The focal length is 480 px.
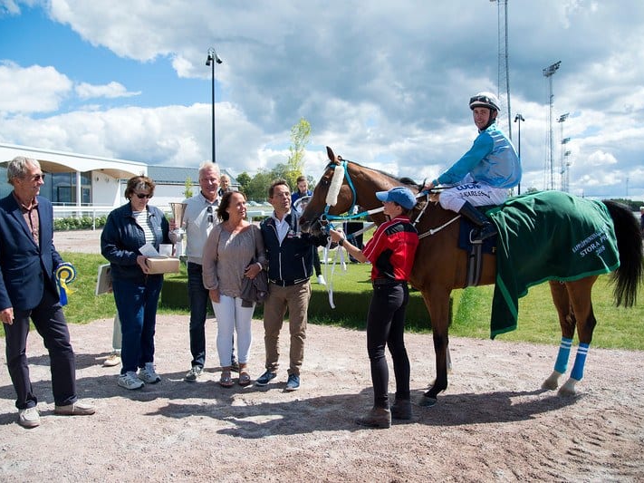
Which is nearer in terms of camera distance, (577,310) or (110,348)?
(577,310)

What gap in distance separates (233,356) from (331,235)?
215 cm

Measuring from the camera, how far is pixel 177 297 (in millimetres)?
9087

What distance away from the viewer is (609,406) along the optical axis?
4429 millimetres

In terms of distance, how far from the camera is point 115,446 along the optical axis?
354cm

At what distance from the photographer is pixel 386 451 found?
344 centimetres

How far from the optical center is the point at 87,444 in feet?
11.7

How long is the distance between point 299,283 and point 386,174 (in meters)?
1.40

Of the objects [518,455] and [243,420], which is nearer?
[518,455]

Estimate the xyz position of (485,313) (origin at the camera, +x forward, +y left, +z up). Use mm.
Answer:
(8911, -3032, -1341)

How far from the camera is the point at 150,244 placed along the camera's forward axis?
478cm

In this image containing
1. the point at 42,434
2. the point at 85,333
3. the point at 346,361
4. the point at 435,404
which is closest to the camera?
the point at 42,434

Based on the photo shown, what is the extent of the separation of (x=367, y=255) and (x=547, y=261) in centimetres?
201

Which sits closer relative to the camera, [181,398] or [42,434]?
[42,434]

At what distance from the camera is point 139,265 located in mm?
4647

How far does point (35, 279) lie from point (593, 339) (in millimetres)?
6964

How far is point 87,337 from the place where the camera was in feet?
23.3

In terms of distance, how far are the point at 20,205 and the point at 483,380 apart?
4756 millimetres

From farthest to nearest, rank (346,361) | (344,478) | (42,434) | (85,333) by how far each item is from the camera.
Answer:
(85,333)
(346,361)
(42,434)
(344,478)

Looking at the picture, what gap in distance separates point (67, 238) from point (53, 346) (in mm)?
16401

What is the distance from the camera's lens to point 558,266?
4.74 meters

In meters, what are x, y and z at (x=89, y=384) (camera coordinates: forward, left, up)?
(5.02, 2.45, -1.51)

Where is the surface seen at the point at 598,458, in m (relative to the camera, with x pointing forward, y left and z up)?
(3.41, -1.95, -1.53)
